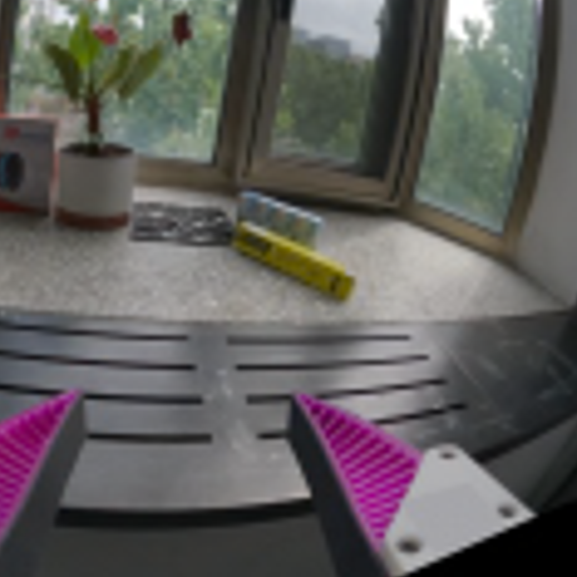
the pink box @ 12,165 range from camera = 733 mm
the surface at 263,318/the grey ribbed tabletop @ 180,337 farther from lens = the surface at 263,318
camera-to-surface at 209,96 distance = 1147 mm
